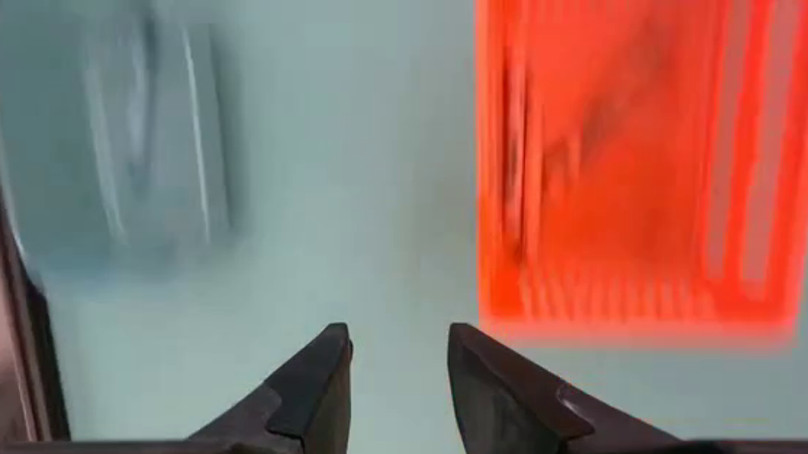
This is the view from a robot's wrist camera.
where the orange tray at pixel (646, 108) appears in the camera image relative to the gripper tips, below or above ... above
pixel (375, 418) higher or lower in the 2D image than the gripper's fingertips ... lower
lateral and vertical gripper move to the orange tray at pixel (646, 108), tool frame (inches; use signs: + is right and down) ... 5.1, -2.0
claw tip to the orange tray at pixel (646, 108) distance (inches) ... 7.7
